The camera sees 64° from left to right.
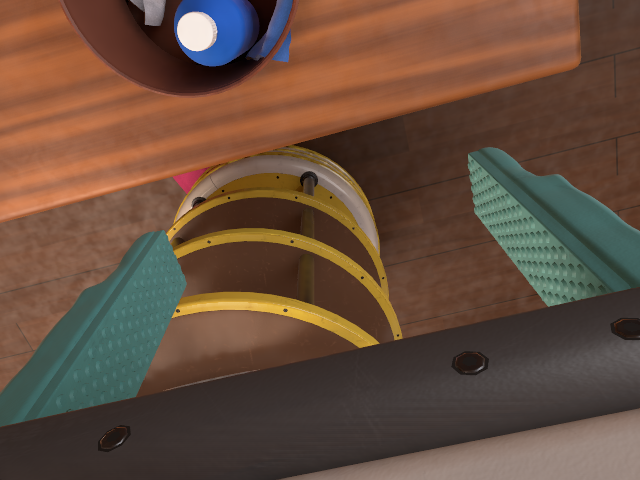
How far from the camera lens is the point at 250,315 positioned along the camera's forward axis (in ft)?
2.275

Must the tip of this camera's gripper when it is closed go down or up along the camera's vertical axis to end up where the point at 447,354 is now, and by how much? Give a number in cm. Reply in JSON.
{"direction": "down", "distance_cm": 2.2}

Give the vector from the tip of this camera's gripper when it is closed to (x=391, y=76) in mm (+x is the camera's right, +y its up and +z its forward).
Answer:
(101, 223, 531)

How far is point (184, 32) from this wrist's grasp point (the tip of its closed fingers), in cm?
36.5

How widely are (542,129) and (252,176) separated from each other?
85.9 centimetres

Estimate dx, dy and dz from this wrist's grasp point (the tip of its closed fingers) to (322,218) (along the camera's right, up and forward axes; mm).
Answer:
(6, 41, 940)

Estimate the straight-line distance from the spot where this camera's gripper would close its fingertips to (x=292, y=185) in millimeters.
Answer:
1171

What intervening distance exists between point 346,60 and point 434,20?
12.8cm

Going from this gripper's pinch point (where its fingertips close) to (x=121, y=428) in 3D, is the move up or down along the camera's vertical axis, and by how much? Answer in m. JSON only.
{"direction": "down", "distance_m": 0.034}

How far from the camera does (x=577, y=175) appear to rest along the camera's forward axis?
1.553 metres

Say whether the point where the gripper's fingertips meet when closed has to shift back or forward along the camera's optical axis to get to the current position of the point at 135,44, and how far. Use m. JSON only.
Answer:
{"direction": "forward", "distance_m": 0.455}

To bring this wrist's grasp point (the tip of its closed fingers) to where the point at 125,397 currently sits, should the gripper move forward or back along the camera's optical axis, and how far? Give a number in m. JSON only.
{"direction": "back", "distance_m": 0.052}

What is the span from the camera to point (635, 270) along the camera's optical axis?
0.092 metres

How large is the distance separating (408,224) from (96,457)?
157.8cm

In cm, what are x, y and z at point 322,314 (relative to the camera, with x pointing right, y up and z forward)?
(0.3, -10.3, 70.1)

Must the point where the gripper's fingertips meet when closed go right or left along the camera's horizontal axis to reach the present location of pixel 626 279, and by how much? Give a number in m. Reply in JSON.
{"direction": "right", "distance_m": 0.055}

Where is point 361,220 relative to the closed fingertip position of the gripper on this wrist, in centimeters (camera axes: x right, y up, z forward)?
(11.4, 4.7, 120.6)

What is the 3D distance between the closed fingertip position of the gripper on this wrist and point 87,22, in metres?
0.513

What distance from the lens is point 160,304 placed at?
0.545ft

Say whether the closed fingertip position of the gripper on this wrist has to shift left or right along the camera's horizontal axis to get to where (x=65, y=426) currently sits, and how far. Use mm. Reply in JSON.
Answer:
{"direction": "left", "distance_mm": 38}
